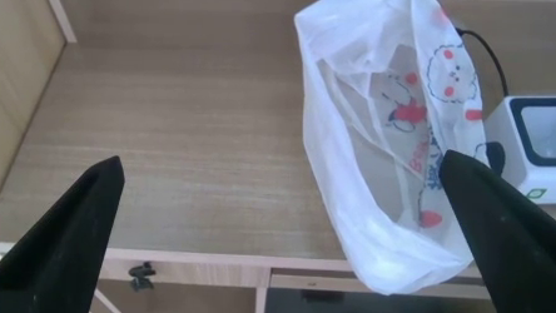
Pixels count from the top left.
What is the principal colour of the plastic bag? The plastic bag is principally white.
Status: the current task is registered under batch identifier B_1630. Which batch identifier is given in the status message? The batch identifier given is B_1630.
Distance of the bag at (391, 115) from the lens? Roughly 55.6 cm.
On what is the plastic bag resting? The plastic bag is resting on a wooden surface.
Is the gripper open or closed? It is open.
